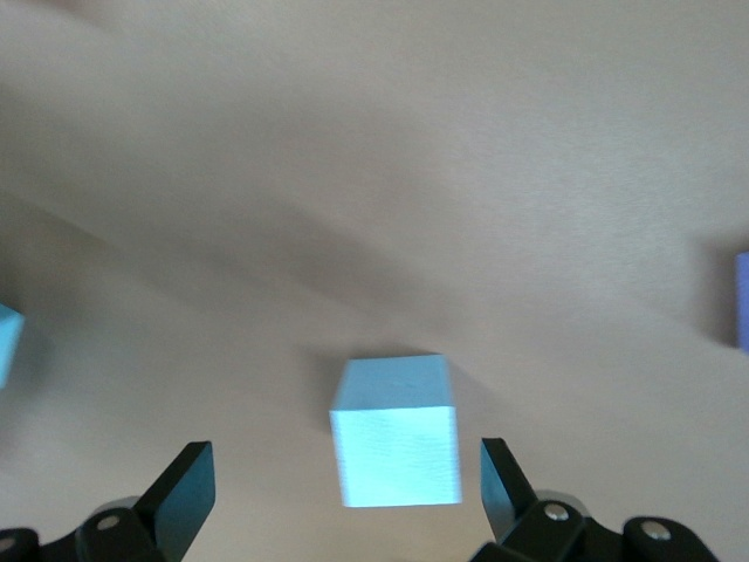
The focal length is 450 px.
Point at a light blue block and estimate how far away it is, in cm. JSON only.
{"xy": [394, 430], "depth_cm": 23.6}
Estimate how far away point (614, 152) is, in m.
0.24
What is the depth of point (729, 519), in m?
0.29
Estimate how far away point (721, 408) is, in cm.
27.3
